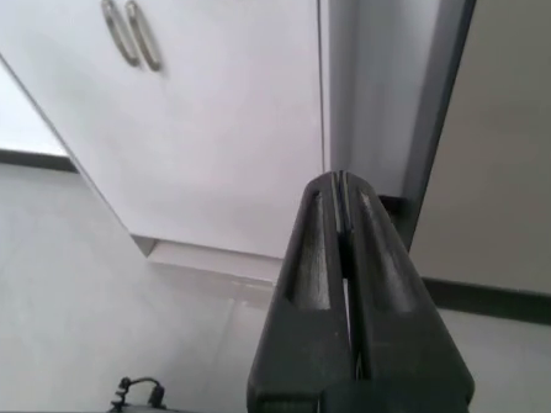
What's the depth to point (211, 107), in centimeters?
67.9 cm
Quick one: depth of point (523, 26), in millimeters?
451 mm
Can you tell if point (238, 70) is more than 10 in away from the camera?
yes
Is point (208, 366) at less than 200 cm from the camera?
yes
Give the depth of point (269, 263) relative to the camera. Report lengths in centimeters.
116.9 cm
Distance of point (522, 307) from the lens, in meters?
0.987 m
